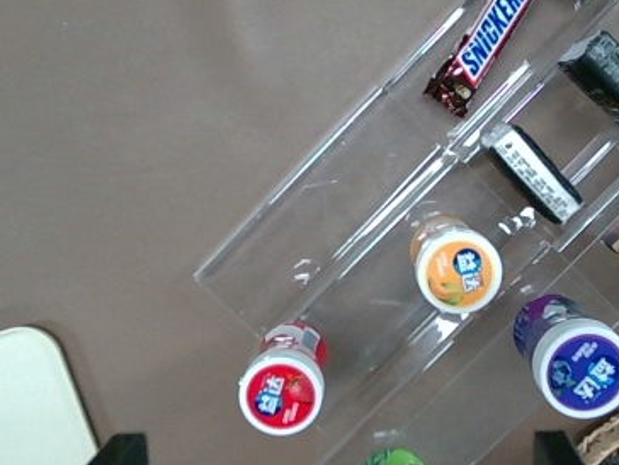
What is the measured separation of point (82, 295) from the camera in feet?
2.01

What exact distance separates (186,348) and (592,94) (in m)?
0.40

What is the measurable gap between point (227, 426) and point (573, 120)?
0.40m

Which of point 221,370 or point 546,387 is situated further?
point 221,370

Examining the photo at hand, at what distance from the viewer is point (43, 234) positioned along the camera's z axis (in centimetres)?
60.8

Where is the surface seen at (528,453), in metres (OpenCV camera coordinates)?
(0.196, 0.199, 0.597)

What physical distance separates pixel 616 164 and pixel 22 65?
50.3 cm

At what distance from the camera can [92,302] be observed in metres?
0.61

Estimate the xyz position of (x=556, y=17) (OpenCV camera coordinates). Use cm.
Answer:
(20.6, -18.0, 54.0)

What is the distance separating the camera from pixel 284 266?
1.944 feet

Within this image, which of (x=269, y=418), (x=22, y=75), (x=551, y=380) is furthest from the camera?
(x=22, y=75)

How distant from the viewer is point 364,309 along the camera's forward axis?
0.59 m

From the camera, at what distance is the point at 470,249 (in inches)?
14.88

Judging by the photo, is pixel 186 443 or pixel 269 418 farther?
pixel 186 443

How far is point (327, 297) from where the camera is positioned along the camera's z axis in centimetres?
59.0

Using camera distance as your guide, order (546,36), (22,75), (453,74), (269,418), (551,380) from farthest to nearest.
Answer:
(22,75) → (546,36) → (453,74) → (269,418) → (551,380)

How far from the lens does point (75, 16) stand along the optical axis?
580 mm

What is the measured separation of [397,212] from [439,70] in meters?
0.13

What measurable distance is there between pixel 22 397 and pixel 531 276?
0.45 m

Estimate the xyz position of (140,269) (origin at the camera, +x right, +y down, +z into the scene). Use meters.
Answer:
(-0.144, 0.032, 0.606)

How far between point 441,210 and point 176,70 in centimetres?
25.3

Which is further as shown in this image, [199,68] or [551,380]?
[199,68]

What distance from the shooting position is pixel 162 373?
2.027 feet
